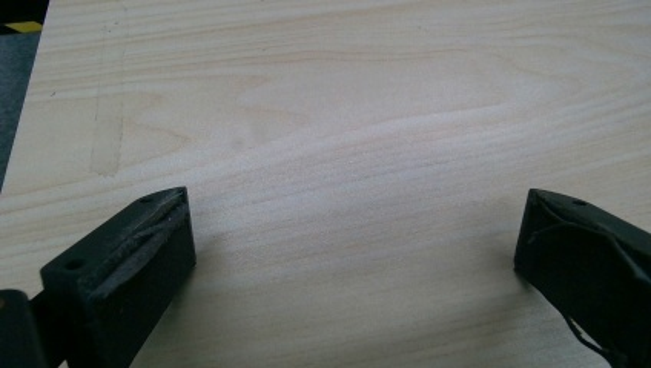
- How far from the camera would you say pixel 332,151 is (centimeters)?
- The camera is 12.3 centimeters from pixel 332,151.
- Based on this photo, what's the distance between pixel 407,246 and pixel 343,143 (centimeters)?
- roughly 4.4 centimeters
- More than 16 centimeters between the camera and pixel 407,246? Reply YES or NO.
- NO
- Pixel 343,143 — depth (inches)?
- Roughly 4.9 inches from the viewpoint.
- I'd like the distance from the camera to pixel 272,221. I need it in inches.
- I'd estimate 4.4 inches.
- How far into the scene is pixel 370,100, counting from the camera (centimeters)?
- Pixel 370,100 sits about 13.3 centimeters away.
